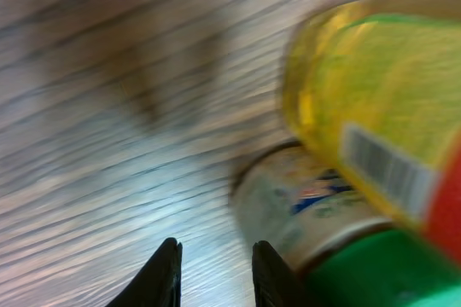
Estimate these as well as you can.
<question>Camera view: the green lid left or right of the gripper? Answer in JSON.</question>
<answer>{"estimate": "right"}</answer>
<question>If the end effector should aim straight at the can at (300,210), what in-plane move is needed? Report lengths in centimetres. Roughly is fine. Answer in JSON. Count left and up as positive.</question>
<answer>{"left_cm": -3, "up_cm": 1}</answer>
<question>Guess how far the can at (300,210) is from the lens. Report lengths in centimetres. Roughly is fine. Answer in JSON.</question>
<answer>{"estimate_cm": 10}</answer>
